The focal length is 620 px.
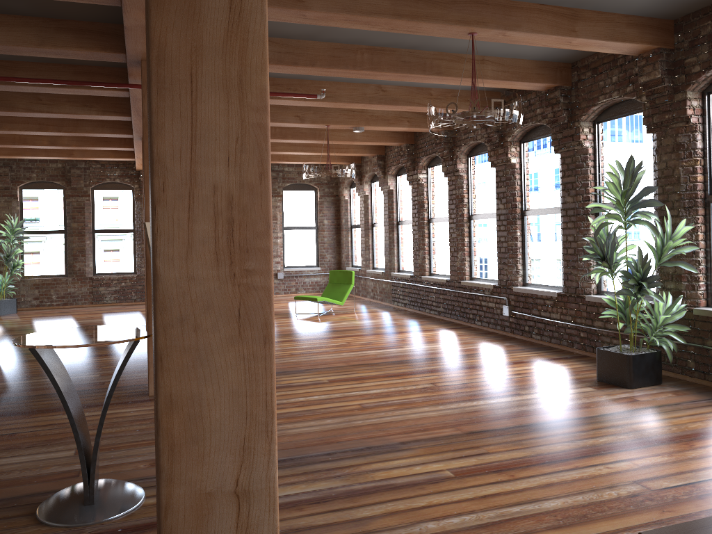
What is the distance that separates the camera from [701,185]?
5.73 m

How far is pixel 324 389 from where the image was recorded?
18.9ft

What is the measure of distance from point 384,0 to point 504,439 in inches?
134

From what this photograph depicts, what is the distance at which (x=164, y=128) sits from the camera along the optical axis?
1.48 meters

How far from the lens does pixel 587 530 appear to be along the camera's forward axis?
2.91 metres

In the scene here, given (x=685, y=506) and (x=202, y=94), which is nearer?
(x=202, y=94)

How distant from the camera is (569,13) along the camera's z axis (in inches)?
213

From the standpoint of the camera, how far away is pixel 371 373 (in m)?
6.41

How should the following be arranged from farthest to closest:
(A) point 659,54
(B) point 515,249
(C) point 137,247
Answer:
(C) point 137,247 → (B) point 515,249 → (A) point 659,54

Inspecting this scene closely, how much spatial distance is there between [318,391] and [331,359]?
1.51m

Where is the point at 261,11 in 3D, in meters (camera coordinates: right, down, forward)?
(-0.24, -0.57, 1.56)

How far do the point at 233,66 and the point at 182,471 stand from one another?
1.00m

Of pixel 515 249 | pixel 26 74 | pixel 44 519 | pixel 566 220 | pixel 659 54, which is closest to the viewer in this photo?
pixel 44 519

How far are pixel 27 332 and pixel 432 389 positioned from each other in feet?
24.3

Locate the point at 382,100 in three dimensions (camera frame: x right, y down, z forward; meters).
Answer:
(0.34, -1.79, 7.98)

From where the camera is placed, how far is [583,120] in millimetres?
7085

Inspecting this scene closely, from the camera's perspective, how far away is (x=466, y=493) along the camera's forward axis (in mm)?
3357

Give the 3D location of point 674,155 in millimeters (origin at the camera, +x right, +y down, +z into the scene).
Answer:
(3038, -792, 5869)

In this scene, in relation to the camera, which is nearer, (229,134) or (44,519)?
(229,134)

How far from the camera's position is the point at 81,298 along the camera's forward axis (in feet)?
45.7

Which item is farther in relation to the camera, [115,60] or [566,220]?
[566,220]

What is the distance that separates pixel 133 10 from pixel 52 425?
321cm

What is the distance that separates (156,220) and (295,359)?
5960mm
